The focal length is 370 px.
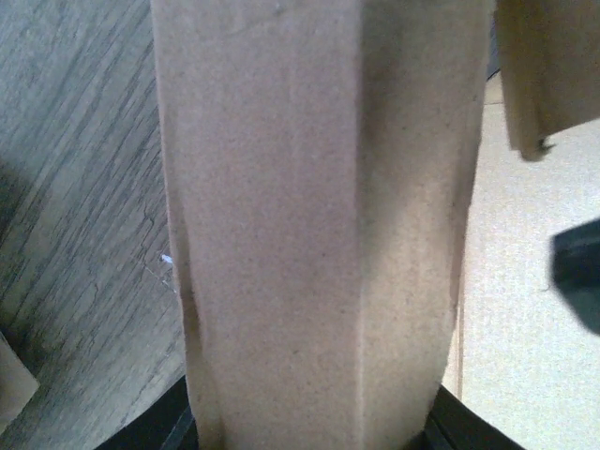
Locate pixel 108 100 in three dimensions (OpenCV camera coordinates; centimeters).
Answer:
(-8.9, -5.8, 16.6)

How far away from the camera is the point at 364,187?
0.138 ft

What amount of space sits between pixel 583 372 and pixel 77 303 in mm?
231

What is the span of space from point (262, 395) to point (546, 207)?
14.2 centimetres

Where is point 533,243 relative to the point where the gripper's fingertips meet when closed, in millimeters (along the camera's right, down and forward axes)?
(92, -29, 51)

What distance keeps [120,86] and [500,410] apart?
0.220 m

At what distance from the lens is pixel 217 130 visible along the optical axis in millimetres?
49

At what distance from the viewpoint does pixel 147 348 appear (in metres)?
0.177

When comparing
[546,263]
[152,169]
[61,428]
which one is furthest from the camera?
[61,428]

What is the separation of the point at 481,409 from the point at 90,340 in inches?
7.32

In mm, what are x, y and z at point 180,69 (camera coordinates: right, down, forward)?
(-17, -22, 51)

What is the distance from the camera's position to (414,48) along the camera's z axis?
4.3 centimetres

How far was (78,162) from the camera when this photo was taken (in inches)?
6.77

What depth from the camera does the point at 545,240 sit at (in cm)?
14.6

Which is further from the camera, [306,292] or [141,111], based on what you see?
[141,111]

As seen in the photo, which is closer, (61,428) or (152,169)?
(152,169)

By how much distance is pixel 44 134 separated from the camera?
17.3cm

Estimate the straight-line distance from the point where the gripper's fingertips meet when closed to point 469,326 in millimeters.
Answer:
91

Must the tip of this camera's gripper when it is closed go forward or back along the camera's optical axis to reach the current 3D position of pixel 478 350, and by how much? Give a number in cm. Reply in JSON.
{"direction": "forward", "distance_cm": 5.9}

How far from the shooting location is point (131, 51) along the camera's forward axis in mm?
162

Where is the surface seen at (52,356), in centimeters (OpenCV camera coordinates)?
(-12.8, 6.6, 18.5)

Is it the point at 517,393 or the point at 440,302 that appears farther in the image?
the point at 517,393

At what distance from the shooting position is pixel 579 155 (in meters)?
0.141

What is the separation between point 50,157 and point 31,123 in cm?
1.9

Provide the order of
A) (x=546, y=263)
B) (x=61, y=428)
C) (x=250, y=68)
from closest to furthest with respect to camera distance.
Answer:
(x=250, y=68) < (x=546, y=263) < (x=61, y=428)

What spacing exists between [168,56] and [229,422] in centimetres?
5.5

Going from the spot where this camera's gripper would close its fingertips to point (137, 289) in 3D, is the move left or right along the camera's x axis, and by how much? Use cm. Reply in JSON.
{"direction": "left", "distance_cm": 8.0}
